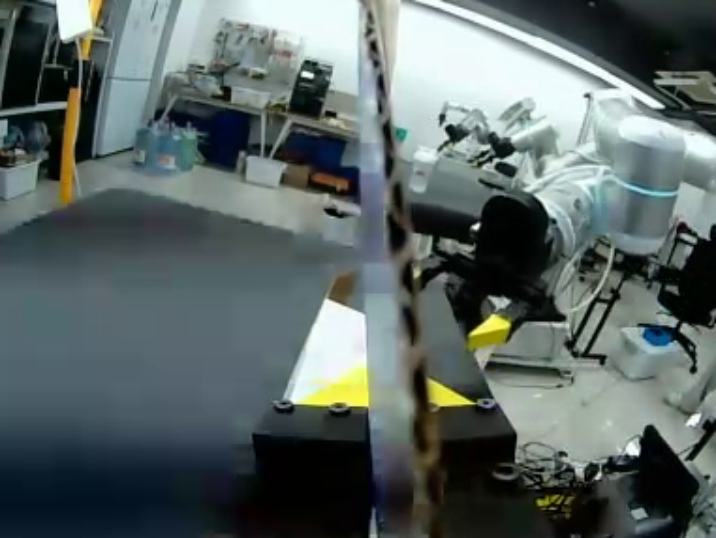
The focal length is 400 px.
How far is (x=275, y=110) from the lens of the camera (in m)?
4.05

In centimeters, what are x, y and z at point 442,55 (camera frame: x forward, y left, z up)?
(429.9, -102.1, 261.3)

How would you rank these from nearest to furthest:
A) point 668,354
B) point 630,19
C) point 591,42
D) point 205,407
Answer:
point 205,407, point 668,354, point 630,19, point 591,42

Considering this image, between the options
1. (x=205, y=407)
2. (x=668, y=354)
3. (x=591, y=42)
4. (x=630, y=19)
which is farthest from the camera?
(x=591, y=42)

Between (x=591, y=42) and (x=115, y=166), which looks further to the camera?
(x=591, y=42)

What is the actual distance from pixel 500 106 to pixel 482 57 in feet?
2.24

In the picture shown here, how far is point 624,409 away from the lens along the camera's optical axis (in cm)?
169.0

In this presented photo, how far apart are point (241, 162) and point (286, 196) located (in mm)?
771

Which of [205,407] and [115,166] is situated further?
[115,166]

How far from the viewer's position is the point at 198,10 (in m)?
3.92

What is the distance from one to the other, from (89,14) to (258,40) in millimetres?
4178

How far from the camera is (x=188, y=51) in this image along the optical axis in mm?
4143

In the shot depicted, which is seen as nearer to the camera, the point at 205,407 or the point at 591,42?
the point at 205,407

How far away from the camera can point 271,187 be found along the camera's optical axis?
3981 millimetres

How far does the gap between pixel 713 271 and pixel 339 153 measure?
13.168 feet

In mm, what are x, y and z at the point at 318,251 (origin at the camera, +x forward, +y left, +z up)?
(685, 68, 30)

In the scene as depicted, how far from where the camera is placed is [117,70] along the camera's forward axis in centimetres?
297.4

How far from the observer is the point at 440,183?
1.79 metres

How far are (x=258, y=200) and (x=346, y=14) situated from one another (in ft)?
8.70

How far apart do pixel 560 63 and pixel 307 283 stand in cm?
543.9

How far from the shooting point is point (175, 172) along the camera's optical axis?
348.1 centimetres

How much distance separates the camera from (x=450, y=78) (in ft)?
14.41

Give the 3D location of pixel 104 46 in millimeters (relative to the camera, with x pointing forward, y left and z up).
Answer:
(2761, 2478, 2000)
